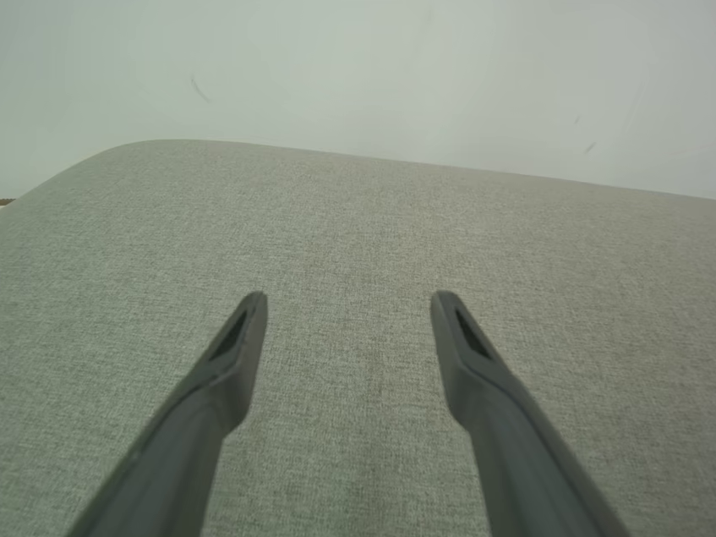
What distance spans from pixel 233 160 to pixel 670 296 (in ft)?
1.162

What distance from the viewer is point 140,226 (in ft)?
0.895

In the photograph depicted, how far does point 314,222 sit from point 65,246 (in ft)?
0.525

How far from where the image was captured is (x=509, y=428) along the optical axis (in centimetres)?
6.9

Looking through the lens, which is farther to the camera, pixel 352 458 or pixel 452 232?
pixel 452 232

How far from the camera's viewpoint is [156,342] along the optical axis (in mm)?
197

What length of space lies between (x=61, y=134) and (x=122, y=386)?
1.955 ft

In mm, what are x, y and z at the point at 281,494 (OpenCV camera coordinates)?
(-29, 84, 153)

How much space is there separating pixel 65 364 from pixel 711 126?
74.5 cm

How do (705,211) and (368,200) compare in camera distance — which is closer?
(368,200)

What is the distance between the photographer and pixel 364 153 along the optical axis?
59.1 cm

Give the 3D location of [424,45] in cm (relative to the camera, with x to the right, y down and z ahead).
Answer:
(8.2, -27.9, 51.4)

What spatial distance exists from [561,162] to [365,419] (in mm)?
540

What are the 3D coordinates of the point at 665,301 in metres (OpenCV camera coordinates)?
(0.182, 0.020, 0.248)

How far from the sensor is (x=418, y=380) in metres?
0.190

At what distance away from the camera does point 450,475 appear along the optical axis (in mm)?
162

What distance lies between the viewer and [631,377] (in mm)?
201

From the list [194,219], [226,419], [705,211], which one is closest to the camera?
[226,419]

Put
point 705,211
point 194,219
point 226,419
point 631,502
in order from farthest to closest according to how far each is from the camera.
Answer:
point 705,211, point 194,219, point 631,502, point 226,419

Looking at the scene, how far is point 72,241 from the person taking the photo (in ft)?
0.846

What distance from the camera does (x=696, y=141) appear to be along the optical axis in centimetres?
55.9

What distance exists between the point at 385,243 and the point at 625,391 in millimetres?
150
